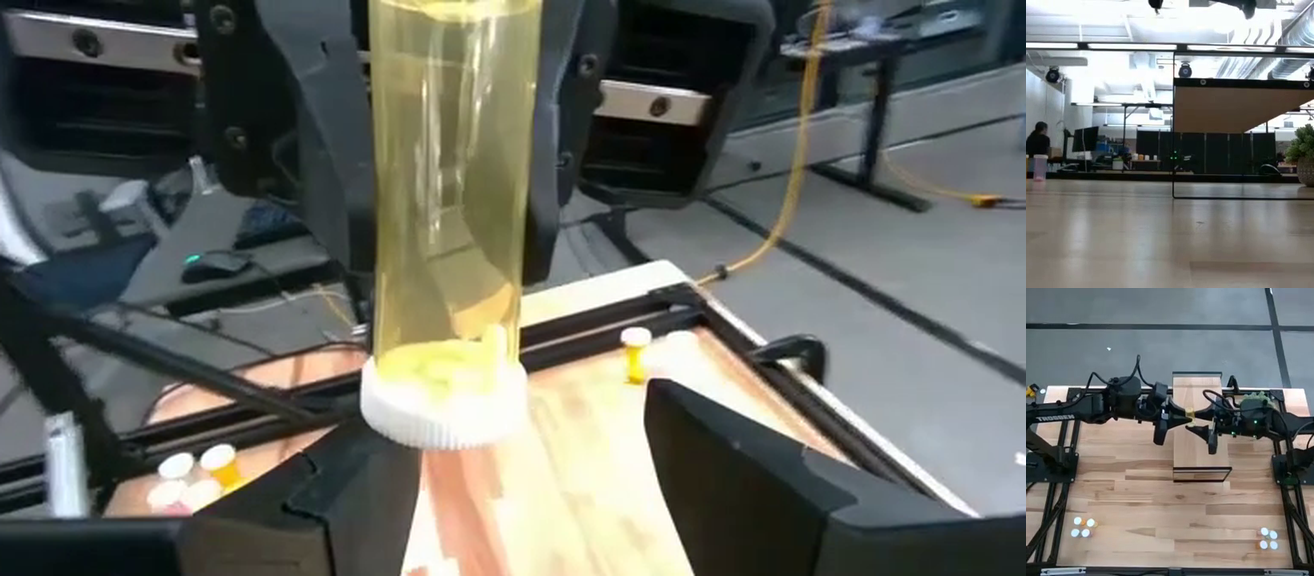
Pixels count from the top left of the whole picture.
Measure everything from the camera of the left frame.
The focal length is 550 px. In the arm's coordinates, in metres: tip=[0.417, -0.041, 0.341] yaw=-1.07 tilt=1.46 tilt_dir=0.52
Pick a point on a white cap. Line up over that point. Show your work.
White cap: pixel (444, 408)
Where the gripper would land: (544, 400)
Gap right in the image: about -0.014 m
Gap up in the image: about -0.024 m
Image right, in the arm's axes = (cos(yaw), sin(yaw)) = (cos(-1.07), sin(-1.07)) = (0.480, -0.877)
Image up, in the arm's axes = (-sin(yaw), cos(yaw)) = (0.877, 0.480)
Move = gap right * image right + gap up * image up = -0.014 * (0.480, -0.877) + (-0.024) * (0.877, 0.480) = (-0.028, 0.001) m
Goal = tip + move = (0.417, -0.041) + (-0.028, 0.001) = (0.389, -0.040) m
Length of the move = sqrt((-0.028)^2 + 0.001^2) = 0.028 m
Lined up before moving (within 0.02 m)? 0.028 >= 0.02, so no
